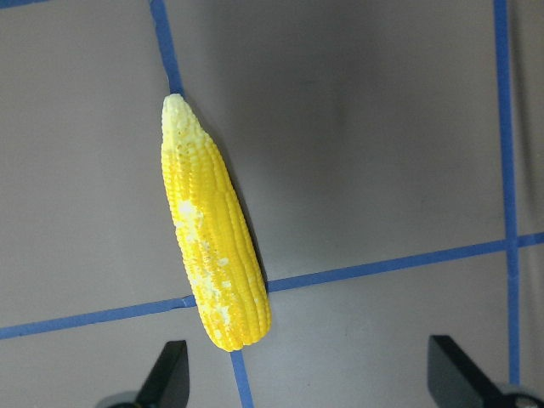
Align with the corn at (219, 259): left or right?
left
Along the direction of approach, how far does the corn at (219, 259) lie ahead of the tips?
about 10.9 cm
